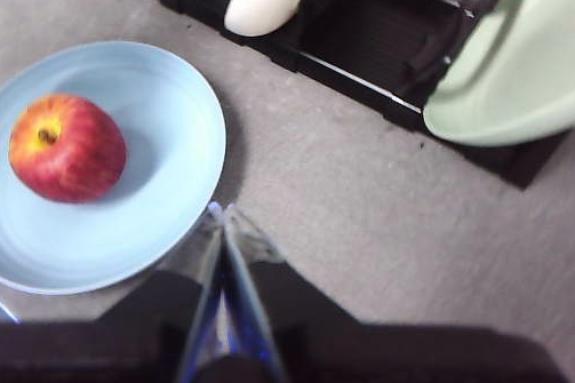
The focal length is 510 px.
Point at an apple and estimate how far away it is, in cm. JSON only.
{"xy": [66, 144], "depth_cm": 32.4}
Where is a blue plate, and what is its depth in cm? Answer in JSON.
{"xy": [40, 245], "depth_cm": 35.7}
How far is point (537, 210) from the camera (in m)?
0.329
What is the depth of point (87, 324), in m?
0.058
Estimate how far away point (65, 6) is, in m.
0.487
